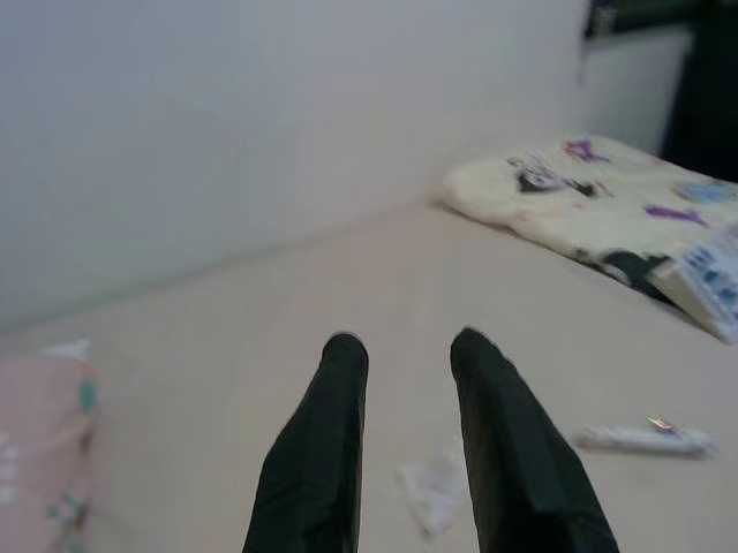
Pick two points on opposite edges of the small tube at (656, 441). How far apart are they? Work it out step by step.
Actual span ≈ 15.3 cm
Endpoints: (573, 438), (712, 444)
Apparent span = √((712 − 573)² + (444 − 438)²) = 139 px
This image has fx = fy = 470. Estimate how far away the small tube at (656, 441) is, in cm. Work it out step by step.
Distance from the camera = focal length × actual span ÷ apparent span = 470 × 15.3 ÷ 139 = 51.7 cm
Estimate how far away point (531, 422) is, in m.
0.075
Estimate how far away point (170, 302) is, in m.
0.839
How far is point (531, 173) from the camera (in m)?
1.131
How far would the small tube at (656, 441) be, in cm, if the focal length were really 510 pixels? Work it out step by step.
Distance from the camera = focal length × actual span ÷ apparent span = 510 × 15.3 ÷ 139 = 56.1 cm
